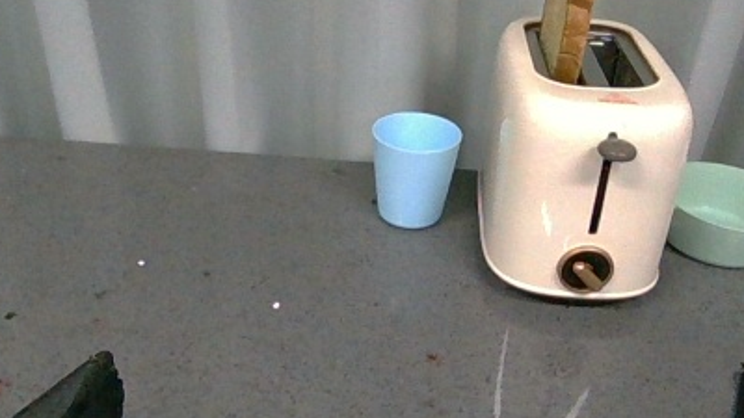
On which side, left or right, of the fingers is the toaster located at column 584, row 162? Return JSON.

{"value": "right"}

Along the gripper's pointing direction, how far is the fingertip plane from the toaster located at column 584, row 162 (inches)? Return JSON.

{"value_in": 14.8}

